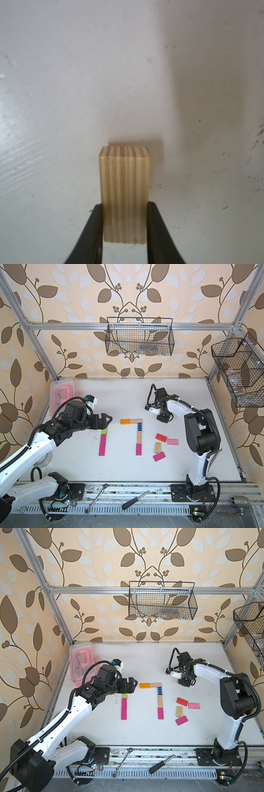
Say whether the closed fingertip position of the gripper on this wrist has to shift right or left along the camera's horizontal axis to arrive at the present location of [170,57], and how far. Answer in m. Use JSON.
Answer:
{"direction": "right", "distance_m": 0.033}

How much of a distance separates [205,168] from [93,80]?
0.144m

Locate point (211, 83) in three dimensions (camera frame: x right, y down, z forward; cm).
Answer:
(6.4, -3.7, 12.6)

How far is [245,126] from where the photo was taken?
163mm

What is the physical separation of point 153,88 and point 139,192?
0.221ft

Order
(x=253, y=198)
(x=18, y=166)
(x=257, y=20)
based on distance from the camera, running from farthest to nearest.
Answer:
(x=253, y=198)
(x=257, y=20)
(x=18, y=166)

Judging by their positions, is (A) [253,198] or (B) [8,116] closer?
(B) [8,116]

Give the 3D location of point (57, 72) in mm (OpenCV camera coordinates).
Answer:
(-44, -32, 82)

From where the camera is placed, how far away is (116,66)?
0.305ft

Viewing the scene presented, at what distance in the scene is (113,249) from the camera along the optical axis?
16.7 cm

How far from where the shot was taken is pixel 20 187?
10.0 centimetres

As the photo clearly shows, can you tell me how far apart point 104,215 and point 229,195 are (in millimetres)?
185

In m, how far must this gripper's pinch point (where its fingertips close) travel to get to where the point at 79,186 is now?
0.043

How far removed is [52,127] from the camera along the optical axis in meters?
0.093

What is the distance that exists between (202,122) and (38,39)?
13.5cm

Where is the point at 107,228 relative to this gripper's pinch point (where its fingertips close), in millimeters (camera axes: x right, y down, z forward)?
(-9, 9, 0)

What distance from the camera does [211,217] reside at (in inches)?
8.43

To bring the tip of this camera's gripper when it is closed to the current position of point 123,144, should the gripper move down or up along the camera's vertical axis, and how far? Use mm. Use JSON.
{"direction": "up", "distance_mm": 40}

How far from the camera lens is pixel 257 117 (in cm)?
16.4

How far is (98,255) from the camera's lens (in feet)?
0.277

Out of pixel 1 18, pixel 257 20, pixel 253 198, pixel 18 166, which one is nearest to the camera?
pixel 1 18

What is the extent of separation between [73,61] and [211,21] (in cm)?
9.8

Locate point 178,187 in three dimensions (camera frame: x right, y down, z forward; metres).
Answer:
(0.049, 0.055, 0.164)

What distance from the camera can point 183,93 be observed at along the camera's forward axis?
0.394ft

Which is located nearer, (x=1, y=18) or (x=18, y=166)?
(x=1, y=18)

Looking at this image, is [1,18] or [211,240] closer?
[1,18]

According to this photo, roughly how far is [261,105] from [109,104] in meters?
0.157
